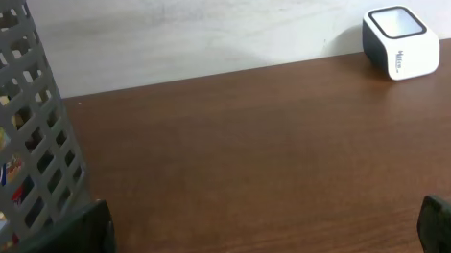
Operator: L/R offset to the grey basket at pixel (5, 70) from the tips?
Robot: left 0.195 meters
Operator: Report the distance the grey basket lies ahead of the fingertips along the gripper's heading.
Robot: 0.146 meters
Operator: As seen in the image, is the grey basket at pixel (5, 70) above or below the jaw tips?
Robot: above
